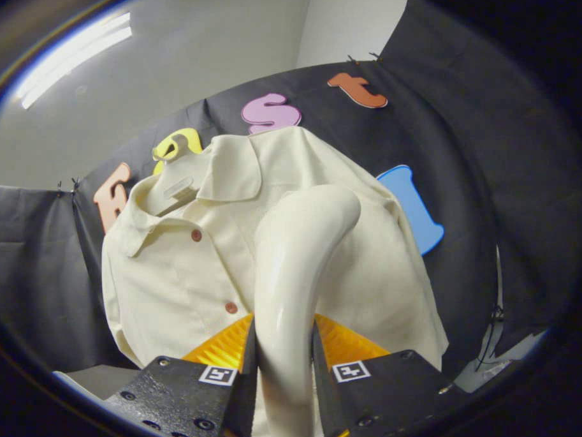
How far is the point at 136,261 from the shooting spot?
0.217m

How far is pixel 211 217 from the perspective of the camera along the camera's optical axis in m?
0.219

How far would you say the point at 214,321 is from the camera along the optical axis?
0.189 m

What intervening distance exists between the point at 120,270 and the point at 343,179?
0.335m

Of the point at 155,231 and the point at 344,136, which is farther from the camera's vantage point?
the point at 344,136

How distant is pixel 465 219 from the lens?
1.572ft

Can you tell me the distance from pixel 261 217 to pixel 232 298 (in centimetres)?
10.4

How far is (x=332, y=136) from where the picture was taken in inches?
23.35

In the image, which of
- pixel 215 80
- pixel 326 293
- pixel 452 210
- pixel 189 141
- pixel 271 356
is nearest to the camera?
pixel 271 356

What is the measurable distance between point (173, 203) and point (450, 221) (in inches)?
26.56

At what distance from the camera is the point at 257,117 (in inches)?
25.27

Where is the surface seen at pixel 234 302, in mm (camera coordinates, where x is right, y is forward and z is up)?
(-57, 192, -97)

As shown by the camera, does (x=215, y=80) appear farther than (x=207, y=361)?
Yes

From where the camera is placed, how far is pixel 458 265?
458 mm

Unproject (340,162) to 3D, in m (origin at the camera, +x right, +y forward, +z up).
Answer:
(0.060, 0.239, 0.078)

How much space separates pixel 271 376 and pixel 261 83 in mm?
964

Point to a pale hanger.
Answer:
[178,185]

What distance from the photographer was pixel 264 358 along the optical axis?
9.0 cm

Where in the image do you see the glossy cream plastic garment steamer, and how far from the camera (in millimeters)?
[291, 266], 106 millimeters

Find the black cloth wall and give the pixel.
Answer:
(32, 274)

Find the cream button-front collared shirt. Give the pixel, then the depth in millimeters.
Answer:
(179, 274), 207 millimeters
